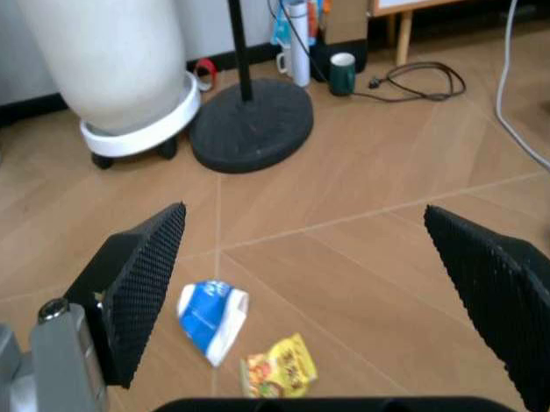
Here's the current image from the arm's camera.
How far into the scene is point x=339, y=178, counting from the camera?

That's 73.0 centimetres.

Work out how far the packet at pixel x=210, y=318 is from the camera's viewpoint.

Roughly 49.0 centimetres.

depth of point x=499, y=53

Its depth is about 102.8 centimetres.

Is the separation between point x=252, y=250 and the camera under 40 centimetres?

no

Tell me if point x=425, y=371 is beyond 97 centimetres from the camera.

no

